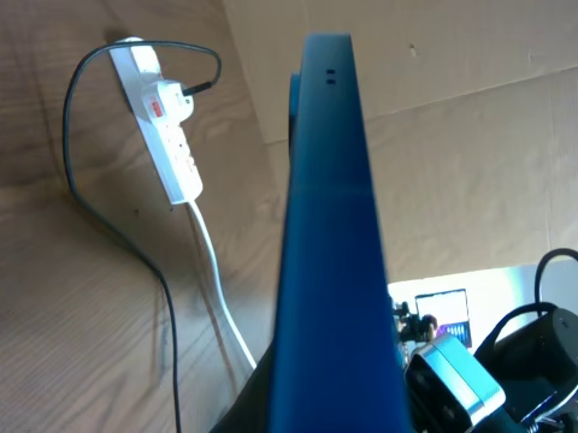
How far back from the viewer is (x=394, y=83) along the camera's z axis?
2.558ft

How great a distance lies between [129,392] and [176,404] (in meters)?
0.077

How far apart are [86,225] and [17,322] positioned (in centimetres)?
11.0

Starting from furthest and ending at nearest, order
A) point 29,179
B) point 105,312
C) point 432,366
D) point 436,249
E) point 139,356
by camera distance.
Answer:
point 436,249 → point 139,356 → point 105,312 → point 29,179 → point 432,366

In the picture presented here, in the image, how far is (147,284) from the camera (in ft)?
1.493

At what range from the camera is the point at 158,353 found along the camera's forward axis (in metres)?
0.450

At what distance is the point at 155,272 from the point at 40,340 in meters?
0.157

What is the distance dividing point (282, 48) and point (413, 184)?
40.4 cm

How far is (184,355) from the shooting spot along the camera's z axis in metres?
0.492

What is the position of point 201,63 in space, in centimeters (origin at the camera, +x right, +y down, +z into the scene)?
(-15.2, -26.9, 69.6)

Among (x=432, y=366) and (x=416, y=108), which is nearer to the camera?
(x=432, y=366)

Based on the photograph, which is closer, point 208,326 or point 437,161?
point 208,326

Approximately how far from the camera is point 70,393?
0.339 m

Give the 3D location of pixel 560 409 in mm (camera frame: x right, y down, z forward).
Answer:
(168, 120, 229)

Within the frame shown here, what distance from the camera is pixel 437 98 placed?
765 mm

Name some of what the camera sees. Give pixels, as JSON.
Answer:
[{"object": "phone", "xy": [326, 241]}]

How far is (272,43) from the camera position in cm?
83.3

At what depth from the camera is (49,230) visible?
353 millimetres
